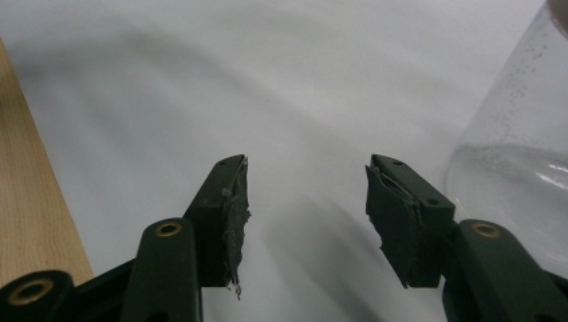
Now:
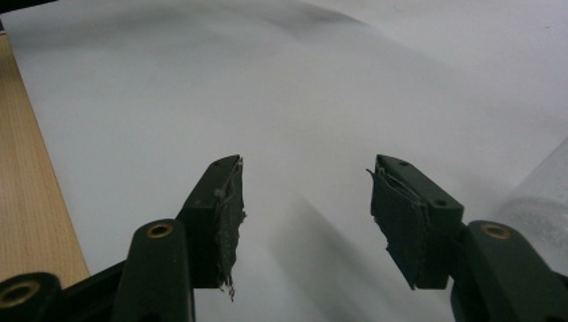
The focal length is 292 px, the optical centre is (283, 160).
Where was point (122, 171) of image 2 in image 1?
[103, 135]
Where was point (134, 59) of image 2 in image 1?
[116, 35]
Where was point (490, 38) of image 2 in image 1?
out of view
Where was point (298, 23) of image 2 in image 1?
out of view
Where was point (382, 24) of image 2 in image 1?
out of view
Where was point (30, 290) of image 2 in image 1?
on the gripper
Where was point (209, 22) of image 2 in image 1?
out of view
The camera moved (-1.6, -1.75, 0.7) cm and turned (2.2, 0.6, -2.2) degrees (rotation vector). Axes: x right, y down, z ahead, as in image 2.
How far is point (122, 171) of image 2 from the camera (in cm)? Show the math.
Match in image 1: (103, 135)
Lens distortion: small
Without the rotation = (103, 135) rotated by (-2.2, -0.6, 2.2) degrees = (100, 139)
Shift in y = 139 − 171 = -32 px
Pixels from centre = 139 − 160 = -21 px
Depth = (focal length × move down − pixels from centre × move ahead) / shift = (292 × (-1.75) − (-21) × 0.7) / (-32) = (-511 − (-14.7)) / (-32) = -496.3 / (-32) = 15.5 cm
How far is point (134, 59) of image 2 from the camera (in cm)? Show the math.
Match in image 1: (116, 35)
Lens distortion: small
Without the rotation = (116, 35) rotated by (-2.2, -0.6, 2.2) degrees = (119, 41)
Shift in y = 41 − 59 = -18 px
Pixels from centre = 41 − 160 = -119 px
Depth = (focal length × move down − pixels from centre × move ahead) / shift = (292 × (-1.75) − (-119) × 0.7) / (-18) = (-511 − (-83.3)) / (-18) = -427.7 / (-18) = 23.8 cm
